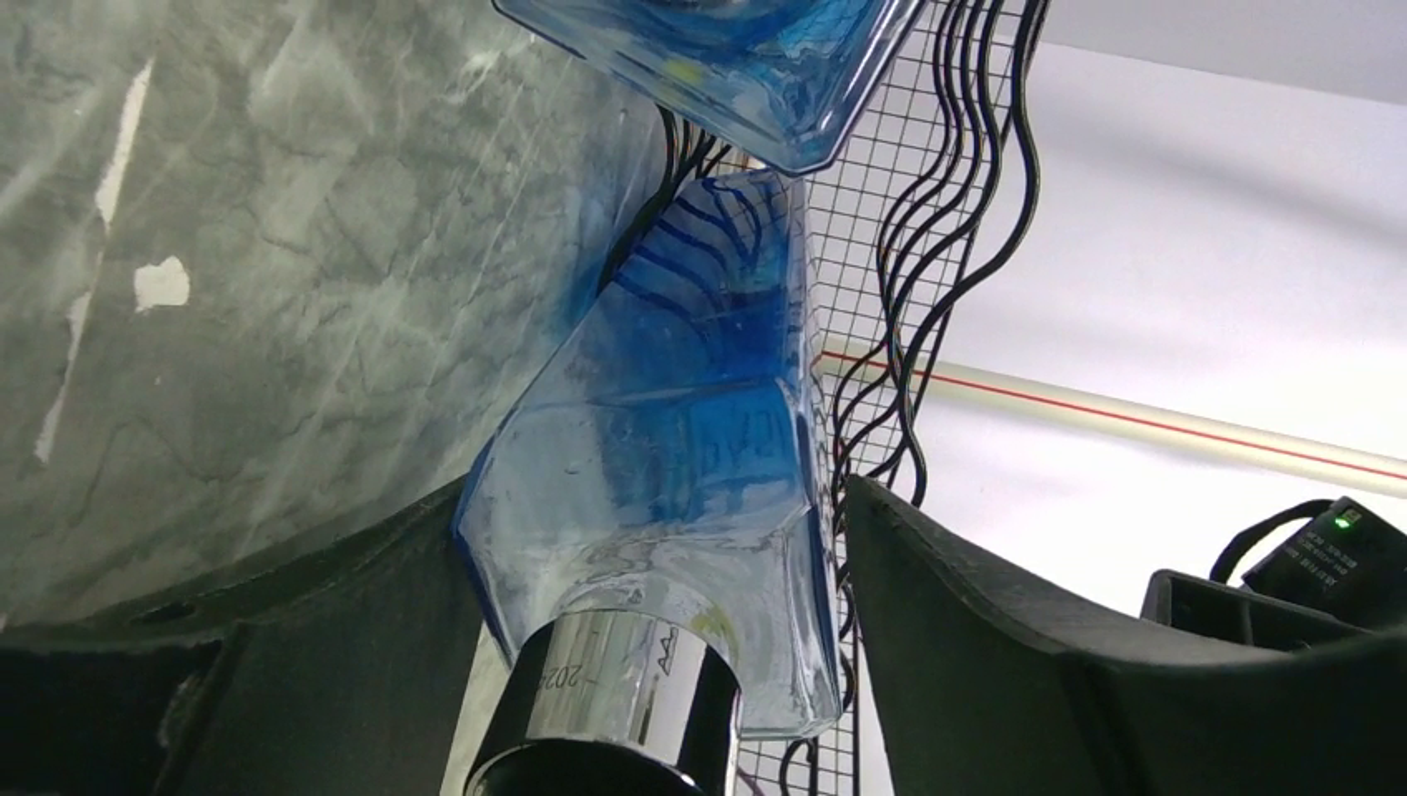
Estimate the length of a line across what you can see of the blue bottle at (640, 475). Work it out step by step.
Actual span ≈ 5.9 cm
Edge pixels: (467, 488), (823, 462)
Span in pixels = √((823 − 467)² + (488 − 462)²) = 357 px
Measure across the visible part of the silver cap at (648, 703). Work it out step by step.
Actual span ≈ 3.2 cm
Edge pixels: (498, 703), (739, 703)
Span in pixels = 739 − 498 = 241 px
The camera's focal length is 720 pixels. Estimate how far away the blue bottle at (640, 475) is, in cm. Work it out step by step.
Depth = focal length × actual span ÷ span in pixels = 720 × 5.9 ÷ 357 = 11.9 cm
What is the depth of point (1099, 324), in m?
0.696
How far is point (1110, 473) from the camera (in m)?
0.688
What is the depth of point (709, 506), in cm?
11.2
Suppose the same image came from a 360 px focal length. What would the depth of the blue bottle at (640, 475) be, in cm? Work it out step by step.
Depth = focal length × actual span ÷ span in pixels = 360 × 5.9 ÷ 357 = 5.9 cm
